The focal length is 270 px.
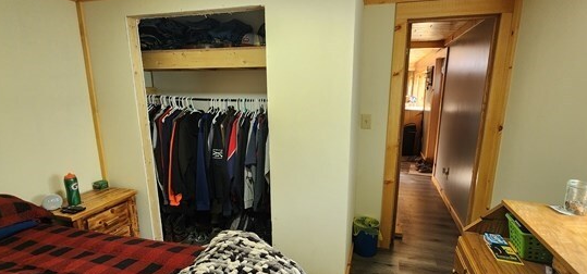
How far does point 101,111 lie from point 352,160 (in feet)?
6.92

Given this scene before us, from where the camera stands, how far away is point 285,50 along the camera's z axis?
181cm

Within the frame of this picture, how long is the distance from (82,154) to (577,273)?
3000 mm

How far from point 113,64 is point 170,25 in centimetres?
61

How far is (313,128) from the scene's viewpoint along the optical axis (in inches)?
72.3

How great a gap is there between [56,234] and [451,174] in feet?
12.8

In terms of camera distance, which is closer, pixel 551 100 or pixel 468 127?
pixel 551 100

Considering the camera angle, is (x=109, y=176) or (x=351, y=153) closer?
(x=351, y=153)

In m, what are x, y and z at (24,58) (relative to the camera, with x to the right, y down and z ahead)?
(-1.81, -0.53, 1.89)

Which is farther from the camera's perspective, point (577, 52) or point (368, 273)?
point (368, 273)

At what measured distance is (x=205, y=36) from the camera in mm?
2391

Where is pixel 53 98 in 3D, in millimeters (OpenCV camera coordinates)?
(-1764, -281, 2051)

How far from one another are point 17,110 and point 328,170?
2117 millimetres

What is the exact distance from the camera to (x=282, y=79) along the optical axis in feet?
6.06

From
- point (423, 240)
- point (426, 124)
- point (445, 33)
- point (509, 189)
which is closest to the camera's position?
point (509, 189)

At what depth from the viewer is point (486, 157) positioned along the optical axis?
2177mm

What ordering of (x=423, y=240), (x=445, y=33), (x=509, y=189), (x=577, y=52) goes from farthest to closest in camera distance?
(x=445, y=33) > (x=423, y=240) > (x=509, y=189) > (x=577, y=52)

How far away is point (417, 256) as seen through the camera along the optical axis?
8.02 ft

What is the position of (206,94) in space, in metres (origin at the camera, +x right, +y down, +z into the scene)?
(-0.90, -0.44, 2.85)

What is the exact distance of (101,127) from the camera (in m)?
2.34

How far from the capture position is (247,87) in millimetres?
2713

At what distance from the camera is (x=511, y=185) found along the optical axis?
6.14 ft

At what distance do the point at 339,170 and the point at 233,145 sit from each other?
36.5 inches
